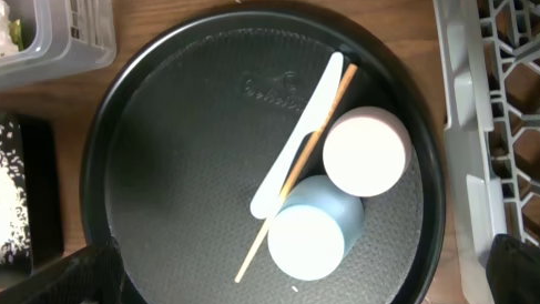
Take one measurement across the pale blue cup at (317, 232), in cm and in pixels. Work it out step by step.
True span ≈ 5.5 cm
Edge pixels: (282, 208), (346, 252)
Apparent span = √((346 - 282)² + (252 - 208)²) = 78 px
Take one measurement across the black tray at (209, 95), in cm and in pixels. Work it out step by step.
True span ≈ 35.8 cm
Edge pixels: (82, 168), (440, 168)
Apparent span = 440 - 82 = 358 px
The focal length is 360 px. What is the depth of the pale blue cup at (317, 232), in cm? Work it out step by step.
Depth = focal length · true span / apparent span = 360 · 5.5 / 78 = 25.4 cm
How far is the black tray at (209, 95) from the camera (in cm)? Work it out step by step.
Depth = focal length · true span / apparent span = 360 · 35.8 / 358 = 36.0 cm
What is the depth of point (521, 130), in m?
0.294
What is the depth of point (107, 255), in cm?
8.7
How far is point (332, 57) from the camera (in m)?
0.333
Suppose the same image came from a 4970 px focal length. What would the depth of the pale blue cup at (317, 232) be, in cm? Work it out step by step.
Depth = focal length · true span / apparent span = 4970 · 5.5 / 78 = 350.4 cm
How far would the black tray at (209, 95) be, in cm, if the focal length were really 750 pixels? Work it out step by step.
Depth = focal length · true span / apparent span = 750 · 35.8 / 358 = 75.0 cm
